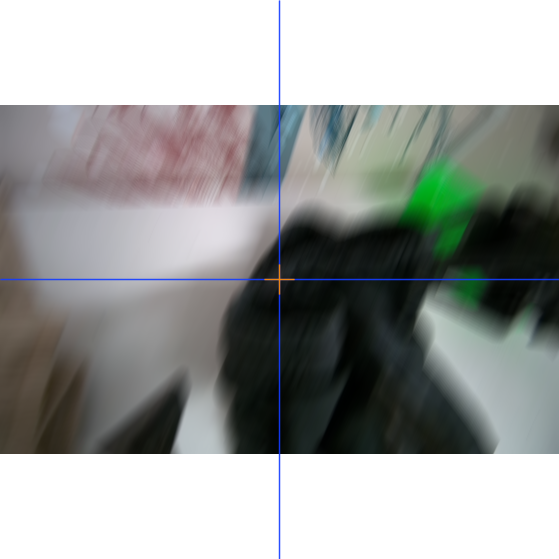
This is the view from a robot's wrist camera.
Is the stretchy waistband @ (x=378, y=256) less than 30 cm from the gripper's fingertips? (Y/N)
Y
